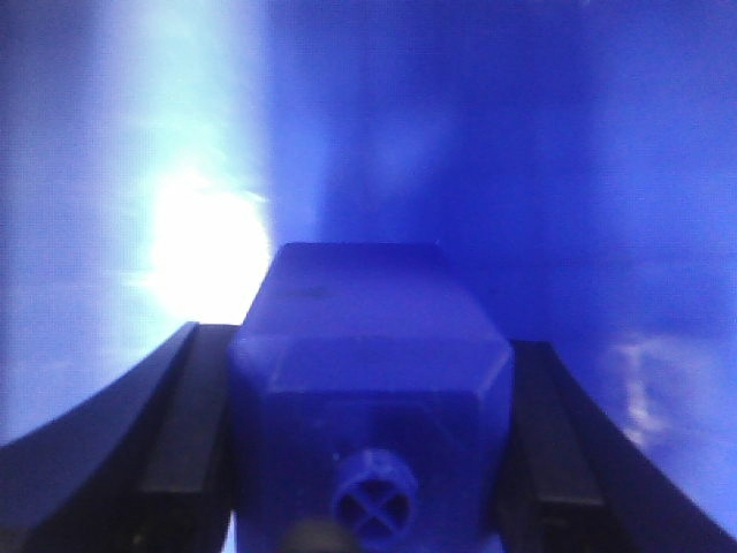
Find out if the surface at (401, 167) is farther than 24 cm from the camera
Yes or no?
no
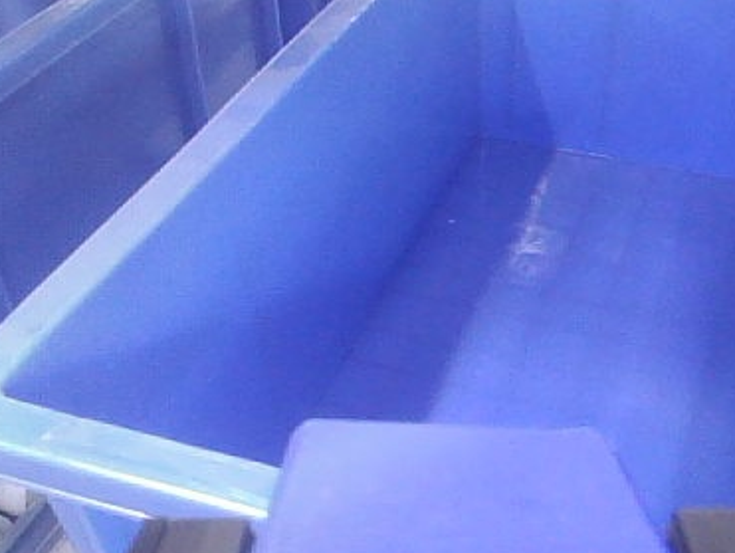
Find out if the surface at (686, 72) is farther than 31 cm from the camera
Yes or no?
yes
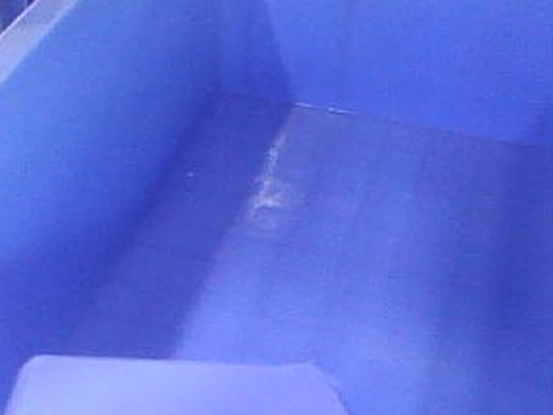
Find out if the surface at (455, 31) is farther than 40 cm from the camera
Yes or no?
yes
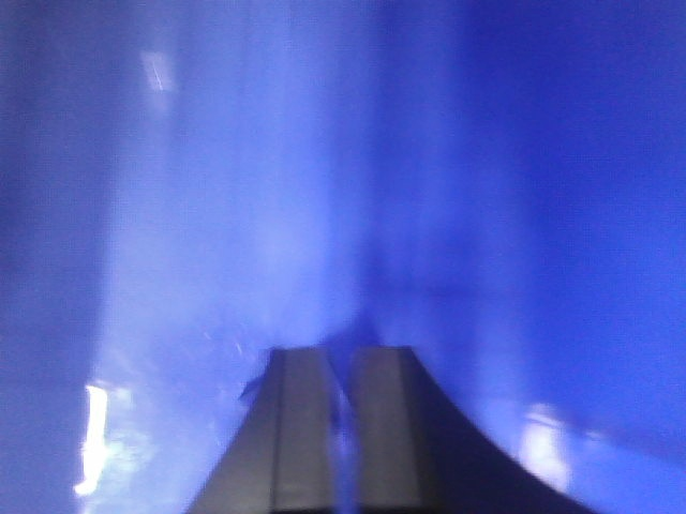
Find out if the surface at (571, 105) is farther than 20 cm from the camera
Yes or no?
yes
